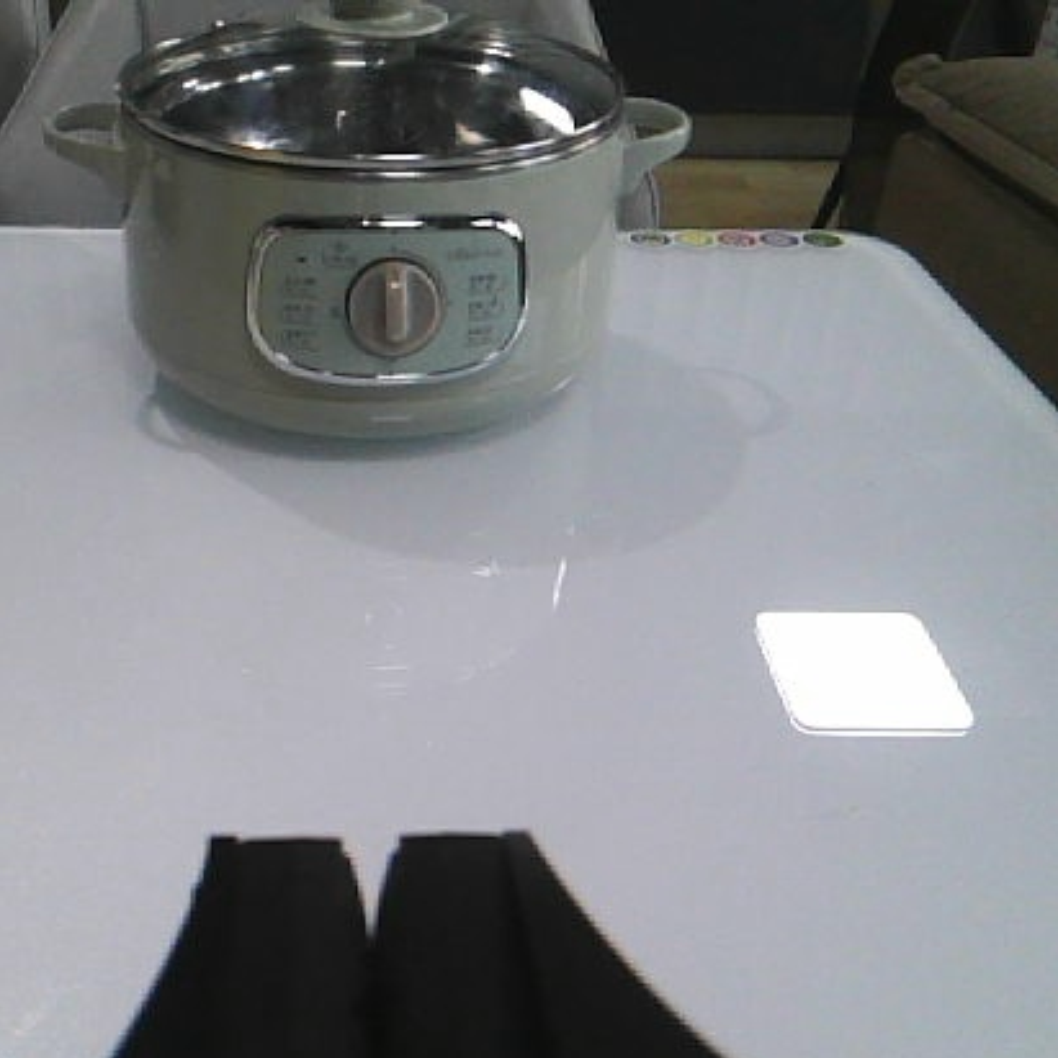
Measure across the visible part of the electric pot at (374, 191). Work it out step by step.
True size: about 26.9 cm
Edges: (48, 140), (607, 280)
Size in the image = sqrt((607 - 48)^2 + (280 - 140)^2) = 576 px
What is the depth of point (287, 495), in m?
0.575
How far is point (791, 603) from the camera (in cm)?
51.4
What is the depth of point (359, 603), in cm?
50.8
